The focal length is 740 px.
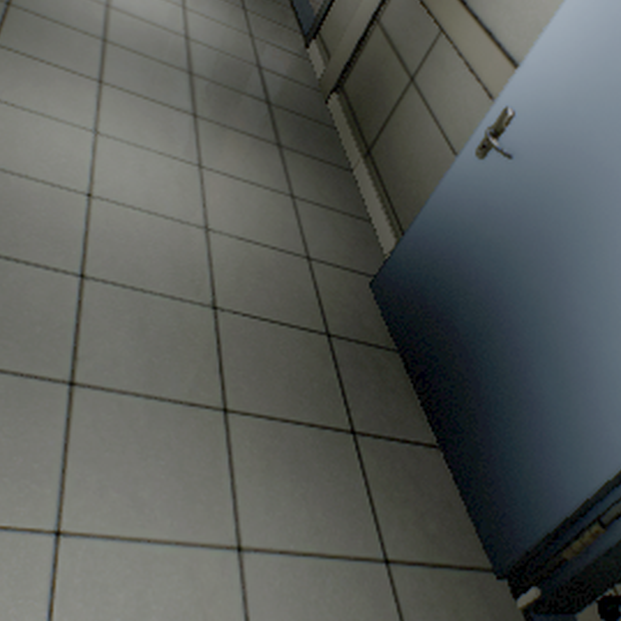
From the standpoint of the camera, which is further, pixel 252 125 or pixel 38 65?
pixel 252 125

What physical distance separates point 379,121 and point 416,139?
499mm

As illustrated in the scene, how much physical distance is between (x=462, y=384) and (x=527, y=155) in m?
0.88

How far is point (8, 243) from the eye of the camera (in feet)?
8.51

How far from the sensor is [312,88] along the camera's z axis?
4997mm

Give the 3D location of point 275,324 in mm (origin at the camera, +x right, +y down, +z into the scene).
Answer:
(-133, 46, 2956)

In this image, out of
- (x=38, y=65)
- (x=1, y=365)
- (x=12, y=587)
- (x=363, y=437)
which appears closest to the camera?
(x=12, y=587)

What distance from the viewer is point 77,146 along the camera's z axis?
321cm

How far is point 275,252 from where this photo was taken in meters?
3.33

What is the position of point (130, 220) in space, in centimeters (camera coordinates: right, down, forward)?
(-72, -37, 300)

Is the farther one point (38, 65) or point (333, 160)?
point (333, 160)

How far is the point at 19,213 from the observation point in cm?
273

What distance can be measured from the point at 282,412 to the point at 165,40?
2.81 meters

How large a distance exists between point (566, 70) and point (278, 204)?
5.15 feet

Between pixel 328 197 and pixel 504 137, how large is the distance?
53.0 inches

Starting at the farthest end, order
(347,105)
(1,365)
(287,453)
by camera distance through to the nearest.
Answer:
(347,105) > (287,453) > (1,365)

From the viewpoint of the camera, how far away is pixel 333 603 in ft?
7.09

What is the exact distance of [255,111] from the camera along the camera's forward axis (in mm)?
4299

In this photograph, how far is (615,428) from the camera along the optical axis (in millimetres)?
2157

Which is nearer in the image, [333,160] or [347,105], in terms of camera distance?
[333,160]

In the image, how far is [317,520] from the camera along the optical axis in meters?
2.35

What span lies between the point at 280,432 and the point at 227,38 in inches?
131

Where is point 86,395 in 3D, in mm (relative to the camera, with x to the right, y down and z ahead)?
(-674, 251, 2285)
